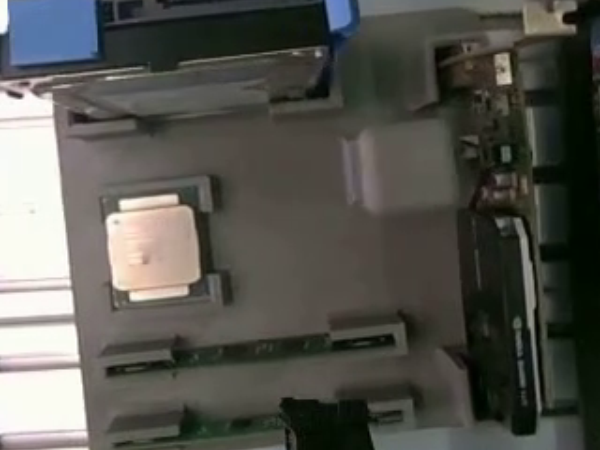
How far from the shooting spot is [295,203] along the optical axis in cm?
36.6

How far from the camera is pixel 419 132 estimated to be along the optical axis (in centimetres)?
23.0

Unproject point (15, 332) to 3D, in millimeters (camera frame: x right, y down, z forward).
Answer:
(-144, 54, 378)

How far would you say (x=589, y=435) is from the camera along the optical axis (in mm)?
377

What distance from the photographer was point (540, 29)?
0.25m

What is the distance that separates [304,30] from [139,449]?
0.743 feet

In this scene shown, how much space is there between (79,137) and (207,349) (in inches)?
4.70

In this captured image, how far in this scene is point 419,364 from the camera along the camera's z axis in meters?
0.37

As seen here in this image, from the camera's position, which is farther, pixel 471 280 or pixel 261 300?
pixel 261 300

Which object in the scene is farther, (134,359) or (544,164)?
(544,164)

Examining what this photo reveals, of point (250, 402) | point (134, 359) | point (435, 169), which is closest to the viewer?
point (435, 169)

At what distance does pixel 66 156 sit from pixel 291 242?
120 millimetres

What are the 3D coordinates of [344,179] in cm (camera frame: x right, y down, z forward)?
(2.2, -2.3, 36.6)

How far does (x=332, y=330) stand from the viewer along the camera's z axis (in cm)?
35.4

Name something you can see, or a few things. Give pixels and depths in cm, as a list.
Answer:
- hard drive (160, 42): 21.5 cm
- silver processor chip (156, 250): 35.3 cm

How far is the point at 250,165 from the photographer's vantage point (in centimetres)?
36.4

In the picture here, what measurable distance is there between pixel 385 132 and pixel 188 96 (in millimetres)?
91

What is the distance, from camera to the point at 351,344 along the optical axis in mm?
353
